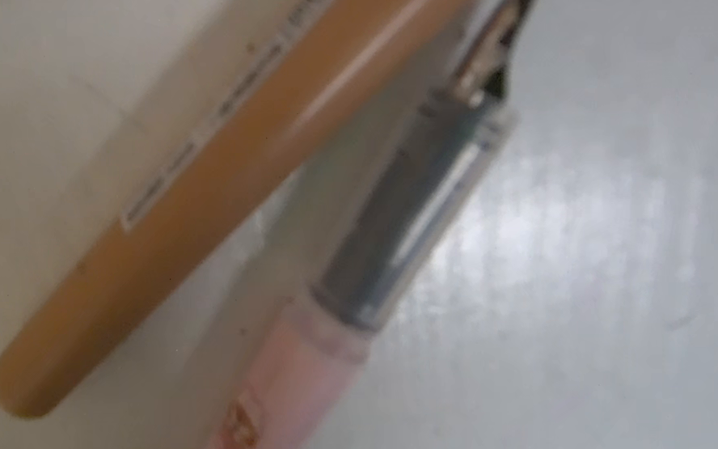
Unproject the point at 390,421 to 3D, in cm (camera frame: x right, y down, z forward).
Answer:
(0.4, 2.8, 8.4)

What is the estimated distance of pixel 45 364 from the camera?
62 mm

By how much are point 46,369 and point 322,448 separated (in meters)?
0.04

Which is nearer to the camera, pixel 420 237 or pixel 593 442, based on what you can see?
pixel 420 237

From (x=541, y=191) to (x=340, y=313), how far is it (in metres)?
0.03

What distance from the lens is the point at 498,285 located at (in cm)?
7.8

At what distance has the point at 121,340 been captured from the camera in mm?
65

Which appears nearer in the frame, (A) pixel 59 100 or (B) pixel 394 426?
(A) pixel 59 100

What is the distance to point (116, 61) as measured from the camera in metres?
0.06

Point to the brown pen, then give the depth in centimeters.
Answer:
[287,86], 5.6 centimeters

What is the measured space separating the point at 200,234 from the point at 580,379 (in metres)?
0.06

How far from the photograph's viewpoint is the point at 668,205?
3.09 inches

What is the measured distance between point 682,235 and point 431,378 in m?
0.03

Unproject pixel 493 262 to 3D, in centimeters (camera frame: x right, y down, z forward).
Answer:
(1.6, 0.5, 7.7)

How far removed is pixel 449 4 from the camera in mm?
57

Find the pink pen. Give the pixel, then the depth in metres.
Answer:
(259, 434), 0.070 metres

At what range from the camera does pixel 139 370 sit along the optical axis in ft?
0.23

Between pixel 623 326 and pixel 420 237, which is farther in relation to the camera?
pixel 623 326

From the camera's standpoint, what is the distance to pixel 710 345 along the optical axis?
89 mm
